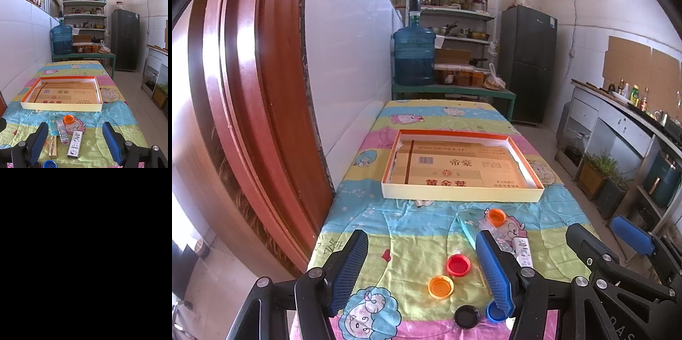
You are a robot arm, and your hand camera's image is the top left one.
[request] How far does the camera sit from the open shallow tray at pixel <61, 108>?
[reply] about 0.325 metres
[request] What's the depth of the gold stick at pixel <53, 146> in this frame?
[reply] about 0.195 metres
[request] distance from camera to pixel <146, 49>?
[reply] about 1.908 metres
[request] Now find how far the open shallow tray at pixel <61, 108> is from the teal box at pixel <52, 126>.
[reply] about 0.079 metres
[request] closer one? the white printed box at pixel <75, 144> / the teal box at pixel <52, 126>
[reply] the white printed box
